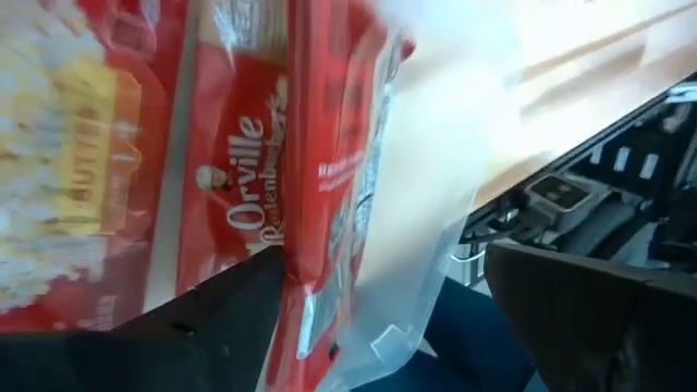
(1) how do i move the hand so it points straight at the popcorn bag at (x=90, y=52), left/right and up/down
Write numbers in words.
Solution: four inches to the left; two inches up
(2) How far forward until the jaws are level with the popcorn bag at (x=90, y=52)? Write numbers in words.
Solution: one inch
